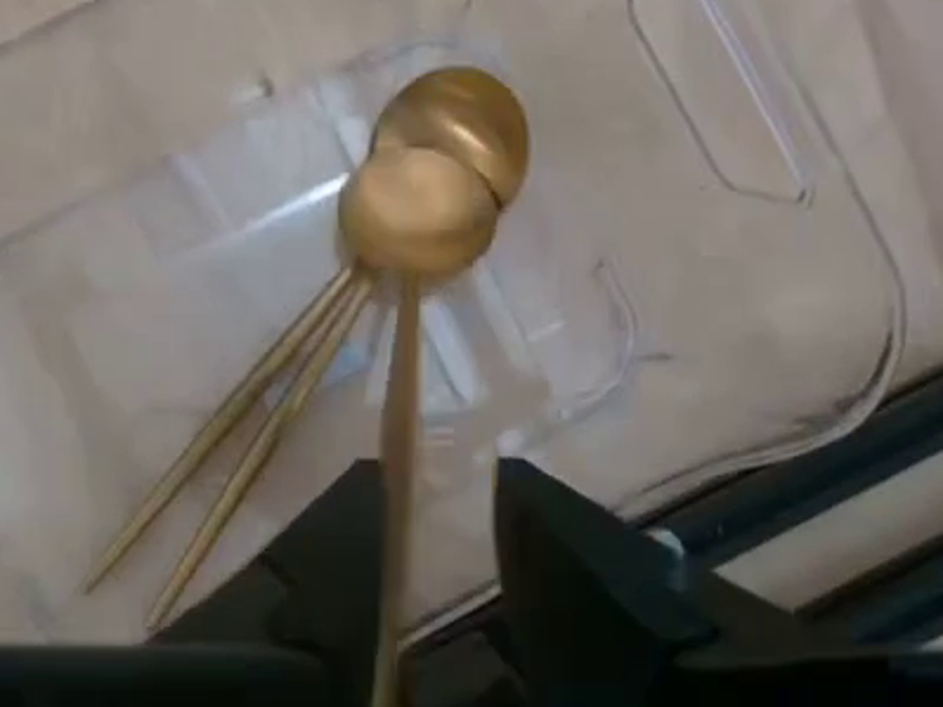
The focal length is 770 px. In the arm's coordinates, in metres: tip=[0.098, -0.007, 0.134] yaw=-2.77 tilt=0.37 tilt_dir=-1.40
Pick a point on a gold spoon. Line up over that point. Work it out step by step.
Gold spoon: at (412, 211)
Where the gripper would land: (366, 408)
Offset right in the image ≈ 0.013 m
Offset up in the image ≈ 0.063 m
Image right, in the arm's axes = (cos(yaw), sin(yaw)) = (cos(-2.77), sin(-2.77)) = (-0.932, -0.363)
Image up, in the arm's axes = (-sin(yaw), cos(yaw)) = (0.363, -0.932)
Move = offset right × image right + offset up × image up = 0.013 × (-0.932, -0.363) + 0.063 × (0.363, -0.932) = (0.011, -0.063) m
Goal = tip + move = (0.098, -0.007) + (0.011, -0.063) = (0.109, -0.070) m
Length of the move = √(0.011² + (-0.063)²) = 0.064 m
Lined up before the move (within 0.02 m)? 0.064 ≥ 0.02, so no
